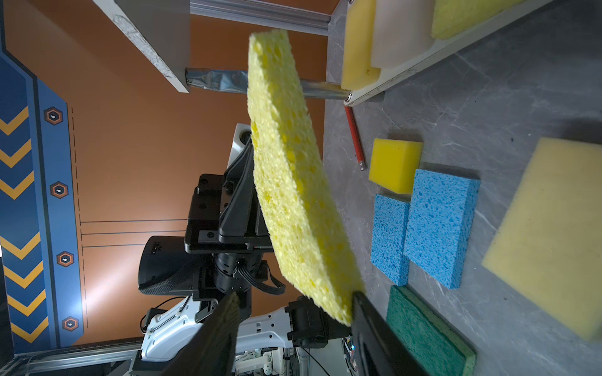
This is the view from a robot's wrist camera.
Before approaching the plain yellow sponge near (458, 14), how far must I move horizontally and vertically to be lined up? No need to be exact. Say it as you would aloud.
right by thirteen centimetres; up by twelve centimetres
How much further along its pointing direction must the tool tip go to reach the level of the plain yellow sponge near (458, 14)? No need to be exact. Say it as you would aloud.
fourteen centimetres
